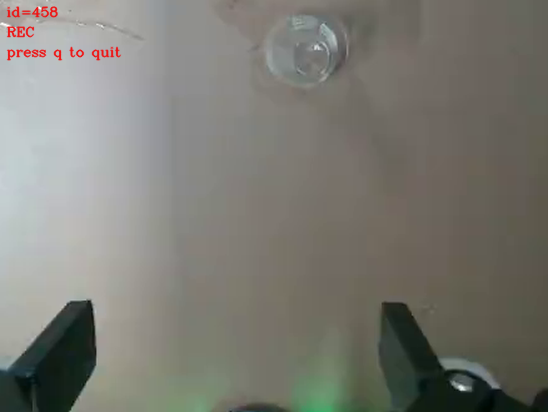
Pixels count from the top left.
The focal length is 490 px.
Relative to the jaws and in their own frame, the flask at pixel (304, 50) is 5.0 centimetres to the right, 10.7 centimetres up and 43.2 centimetres forward.
